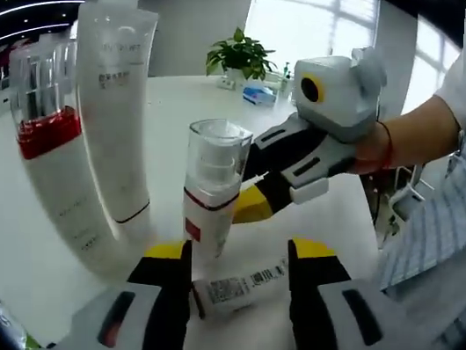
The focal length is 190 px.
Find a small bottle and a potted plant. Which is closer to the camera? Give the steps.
Small bottle: at (220, 144), depth ≈ 9.3 cm
Potted plant: at (241, 55), depth ≈ 93.9 cm
Compare the depths: 9.3 < 93.9
Answer: small bottle
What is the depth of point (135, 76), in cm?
9.6
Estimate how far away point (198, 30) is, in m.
2.253
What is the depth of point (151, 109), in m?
0.466
